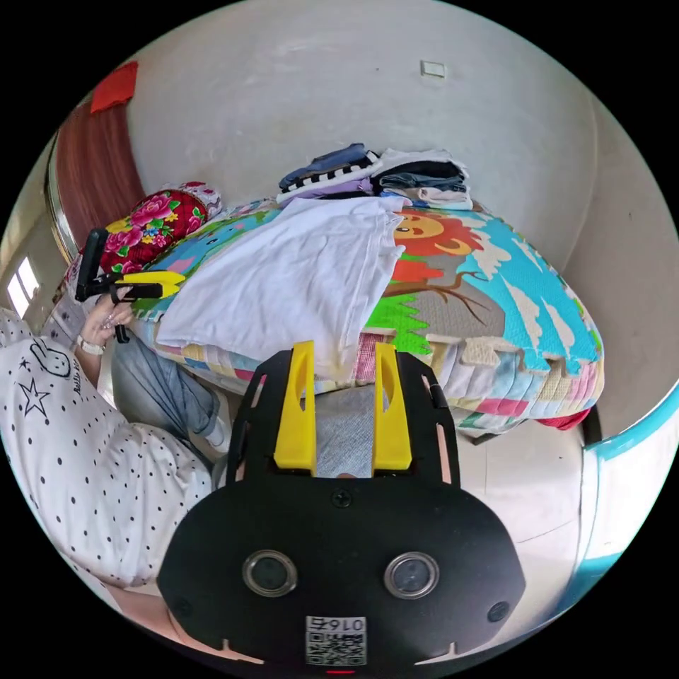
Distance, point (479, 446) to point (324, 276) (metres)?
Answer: 0.880 metres
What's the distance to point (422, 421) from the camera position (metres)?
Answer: 0.069 metres
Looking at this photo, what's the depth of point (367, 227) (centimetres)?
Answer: 43.0 centimetres
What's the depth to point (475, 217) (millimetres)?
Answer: 497 millimetres
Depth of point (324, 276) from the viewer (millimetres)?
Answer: 307 millimetres
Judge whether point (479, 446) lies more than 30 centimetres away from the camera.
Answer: yes
